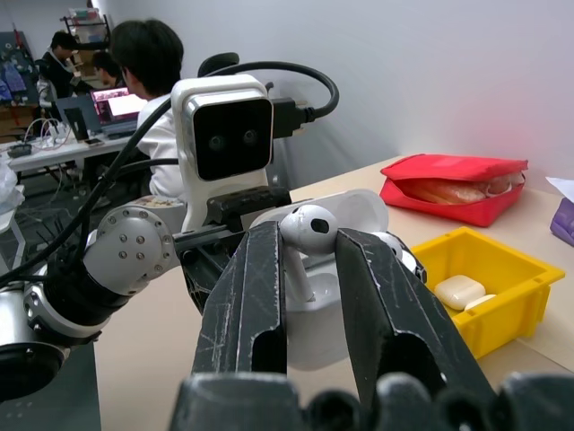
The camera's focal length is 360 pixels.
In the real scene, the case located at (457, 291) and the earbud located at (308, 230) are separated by 38 centimeters, point to point.
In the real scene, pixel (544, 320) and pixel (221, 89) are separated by 41 centimeters, point to point.
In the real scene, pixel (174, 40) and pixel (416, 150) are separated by 76 centimeters, point to point.
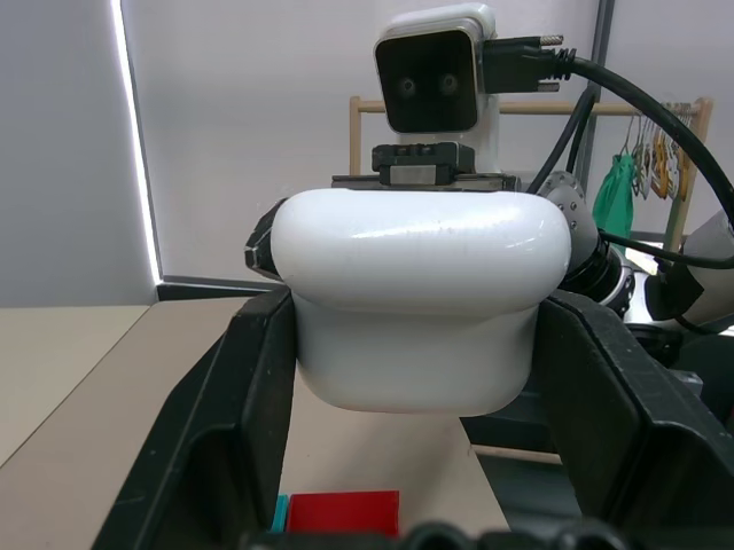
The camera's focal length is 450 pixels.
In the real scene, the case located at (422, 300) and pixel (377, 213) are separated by 2 centimeters, point to point.
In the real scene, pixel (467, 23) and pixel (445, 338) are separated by 13 centimeters, point to point.
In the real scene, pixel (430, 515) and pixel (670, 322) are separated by 22 centimeters, point to point.
